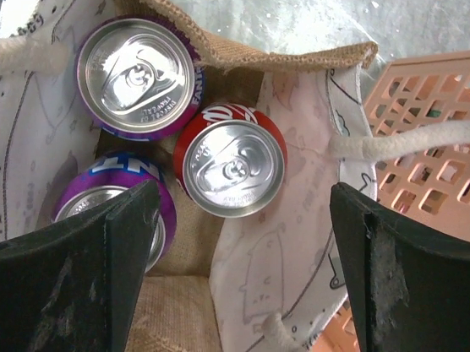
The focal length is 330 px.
Would the tool's pointing direction hit within 38 millimeters of the purple Fanta can at (118,170)? Answer yes or no. no
Tell me the gap between the fingertips and the red cola can at (231,148). [millimeters] 31
how far ahead along the gripper direction is the purple Fanta can at (118,170)
[millimeters] 18
